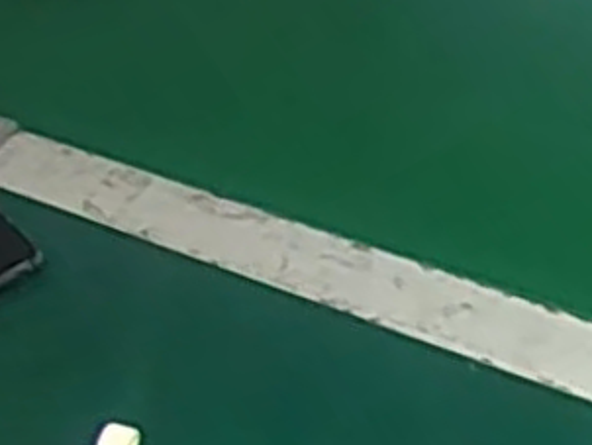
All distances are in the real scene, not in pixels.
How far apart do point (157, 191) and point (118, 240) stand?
34 millimetres

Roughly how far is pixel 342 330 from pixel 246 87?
47.1cm

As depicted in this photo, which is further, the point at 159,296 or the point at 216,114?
the point at 216,114

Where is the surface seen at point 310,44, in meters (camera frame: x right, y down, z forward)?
(0.010, -0.123, 0.932)

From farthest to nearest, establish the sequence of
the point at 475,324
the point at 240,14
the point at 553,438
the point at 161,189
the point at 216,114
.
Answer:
the point at 216,114
the point at 240,14
the point at 161,189
the point at 475,324
the point at 553,438

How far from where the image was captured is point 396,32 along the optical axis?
2.978 ft

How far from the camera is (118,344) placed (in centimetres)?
52.9

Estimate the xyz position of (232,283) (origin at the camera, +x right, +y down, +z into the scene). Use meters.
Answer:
(-0.026, 0.025, 0.552)

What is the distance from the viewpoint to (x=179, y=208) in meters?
0.59

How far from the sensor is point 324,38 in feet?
3.04

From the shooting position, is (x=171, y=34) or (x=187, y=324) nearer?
(x=187, y=324)

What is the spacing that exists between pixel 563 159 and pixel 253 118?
225mm

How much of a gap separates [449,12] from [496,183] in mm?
163

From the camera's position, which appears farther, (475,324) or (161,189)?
(161,189)

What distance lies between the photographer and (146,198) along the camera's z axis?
1.964 ft

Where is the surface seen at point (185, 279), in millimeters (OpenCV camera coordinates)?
(-46, 24, 555)

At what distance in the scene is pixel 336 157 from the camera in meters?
1.01

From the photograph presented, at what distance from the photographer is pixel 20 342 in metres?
0.54

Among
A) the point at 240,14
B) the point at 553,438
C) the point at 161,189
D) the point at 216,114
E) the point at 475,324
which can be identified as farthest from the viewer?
the point at 216,114

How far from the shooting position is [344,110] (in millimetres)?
978

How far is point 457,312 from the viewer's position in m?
0.53

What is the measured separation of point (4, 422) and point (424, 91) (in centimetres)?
51.0
